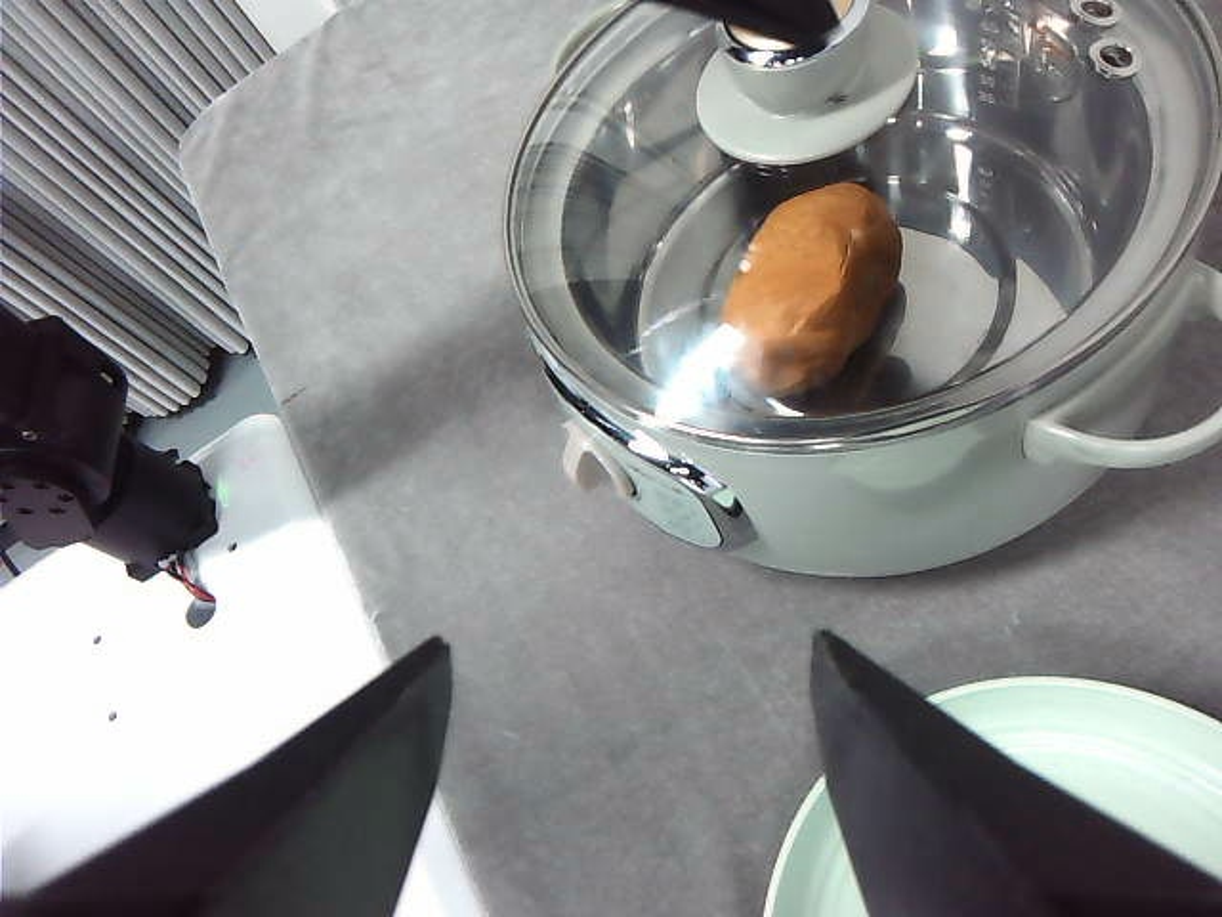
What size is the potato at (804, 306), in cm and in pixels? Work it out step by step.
True size: about 8.9 cm
Endpoints: (762, 391), (864, 186)
Apparent size = sqrt((864 - 762)^2 + (391 - 186)^2) = 229 px
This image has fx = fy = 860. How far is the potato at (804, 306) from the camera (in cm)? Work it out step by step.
Distance = focal length * true size / apparent size = 860 * 8.9 / 229 = 33.4 cm
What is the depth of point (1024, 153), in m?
0.346
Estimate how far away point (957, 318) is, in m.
0.372
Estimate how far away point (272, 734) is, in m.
0.429
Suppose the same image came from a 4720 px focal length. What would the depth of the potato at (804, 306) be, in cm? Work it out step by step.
Distance = focal length * true size / apparent size = 4720 * 8.9 / 229 = 183.4 cm
